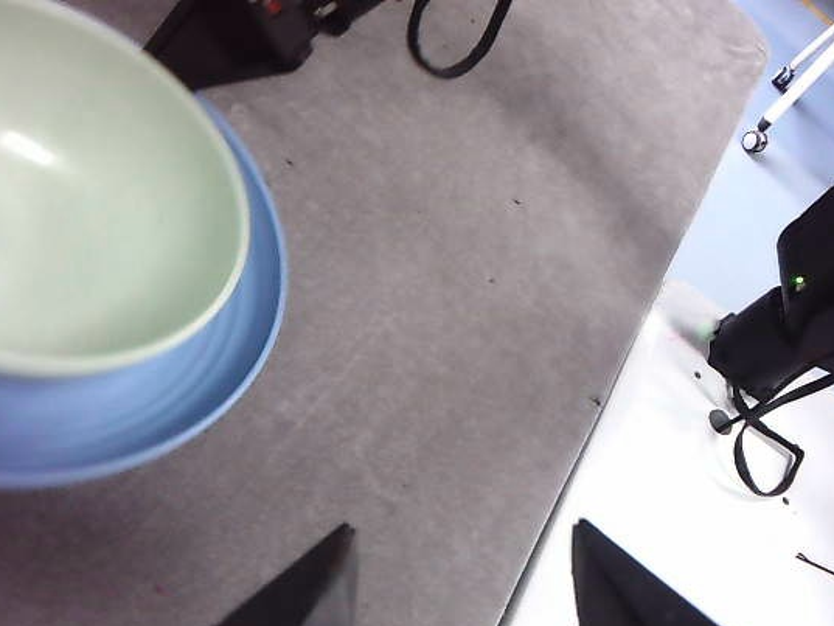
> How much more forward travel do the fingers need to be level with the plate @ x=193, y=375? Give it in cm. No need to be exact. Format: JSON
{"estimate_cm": 19}
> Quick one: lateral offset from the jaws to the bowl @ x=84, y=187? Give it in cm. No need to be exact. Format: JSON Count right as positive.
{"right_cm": -16}
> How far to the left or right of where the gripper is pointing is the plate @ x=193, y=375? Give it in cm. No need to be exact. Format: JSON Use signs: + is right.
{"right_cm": -12}
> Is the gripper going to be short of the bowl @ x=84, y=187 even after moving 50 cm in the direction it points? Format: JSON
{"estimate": false}
